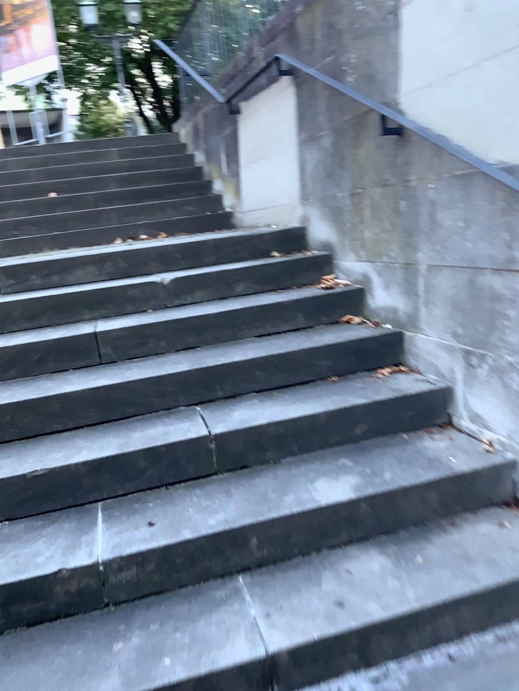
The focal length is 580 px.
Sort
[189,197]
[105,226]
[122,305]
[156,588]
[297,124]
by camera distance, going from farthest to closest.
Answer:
[189,197], [105,226], [297,124], [122,305], [156,588]

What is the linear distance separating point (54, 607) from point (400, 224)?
5.96ft

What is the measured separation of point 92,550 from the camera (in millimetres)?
1594

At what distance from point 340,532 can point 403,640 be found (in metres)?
0.35

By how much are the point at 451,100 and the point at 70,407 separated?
1713 mm

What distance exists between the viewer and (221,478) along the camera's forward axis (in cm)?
192

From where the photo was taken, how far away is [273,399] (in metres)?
2.18

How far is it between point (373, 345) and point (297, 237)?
103 cm

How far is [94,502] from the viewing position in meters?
1.84

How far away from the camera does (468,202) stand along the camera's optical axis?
1.91 m

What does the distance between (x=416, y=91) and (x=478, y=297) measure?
0.83 meters

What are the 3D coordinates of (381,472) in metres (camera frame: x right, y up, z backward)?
(0.39, -0.43, -1.84)

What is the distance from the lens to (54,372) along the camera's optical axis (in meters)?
2.32

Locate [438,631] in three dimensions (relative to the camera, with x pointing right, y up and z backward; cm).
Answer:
(44, -73, -143)

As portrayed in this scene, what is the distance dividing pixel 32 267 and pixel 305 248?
4.72ft

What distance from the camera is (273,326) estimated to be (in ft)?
8.46

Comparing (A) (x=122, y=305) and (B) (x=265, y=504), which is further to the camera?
(A) (x=122, y=305)

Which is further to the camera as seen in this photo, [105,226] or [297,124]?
[105,226]

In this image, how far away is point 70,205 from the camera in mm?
4641

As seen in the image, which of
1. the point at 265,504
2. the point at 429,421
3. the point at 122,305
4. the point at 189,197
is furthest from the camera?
the point at 189,197

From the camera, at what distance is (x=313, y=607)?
148 centimetres

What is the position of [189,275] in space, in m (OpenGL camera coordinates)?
(-0.34, 0.31, -2.86)

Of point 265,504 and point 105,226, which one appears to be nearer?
point 265,504
